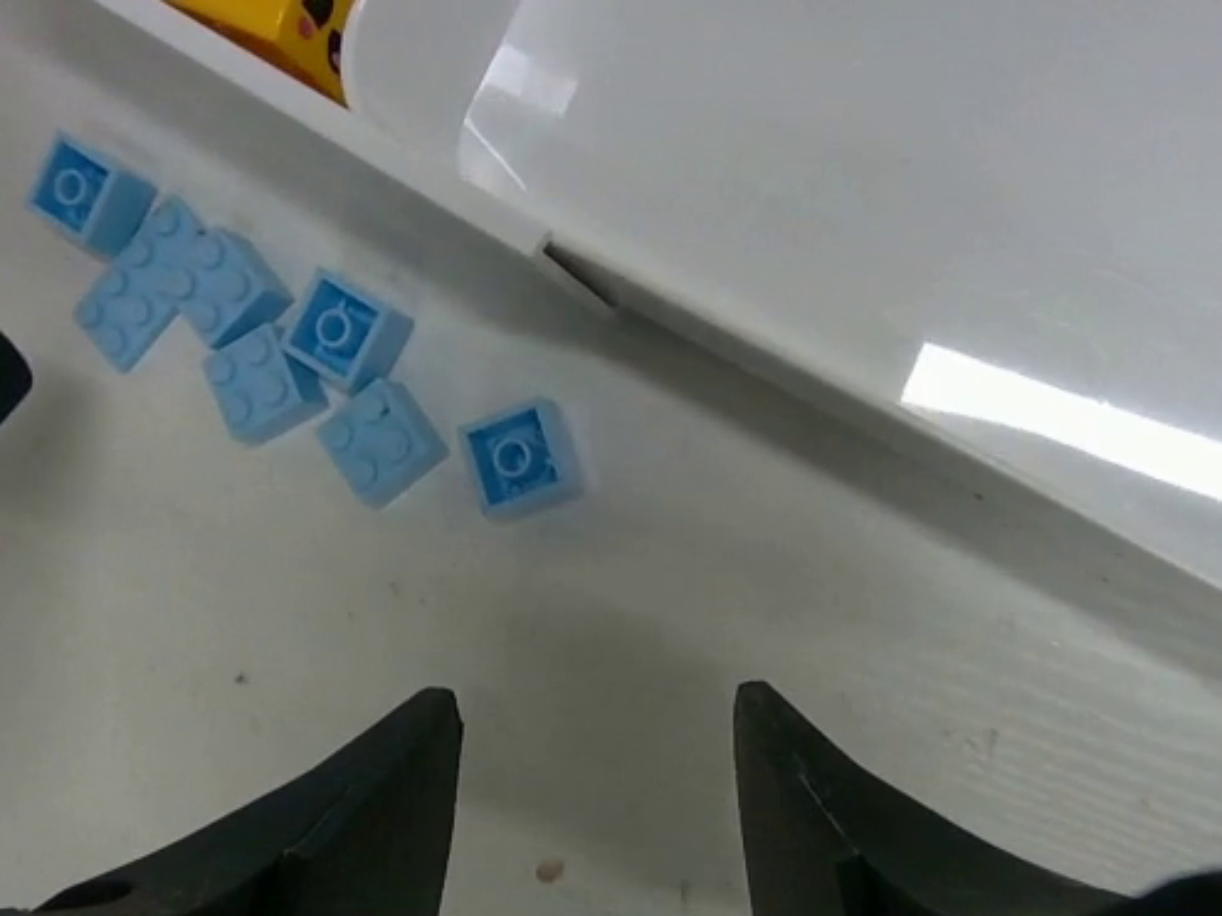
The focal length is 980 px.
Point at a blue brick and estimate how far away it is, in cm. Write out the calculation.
Position in the image: (272, 356)
Opposite edges: (238, 341), (288, 431)
Span in pixels = √((288 - 238)² + (431 - 341)²) = 103 px
Actual span ≈ 1.8 cm
Depth = focal length × actual span / span in pixels = 980 × 1.8 / 103 = 17.1 cm
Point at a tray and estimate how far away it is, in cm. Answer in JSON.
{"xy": [823, 253], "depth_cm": 15.7}
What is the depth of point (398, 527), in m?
0.179
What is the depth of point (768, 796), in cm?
10.9
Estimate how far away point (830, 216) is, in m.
0.156
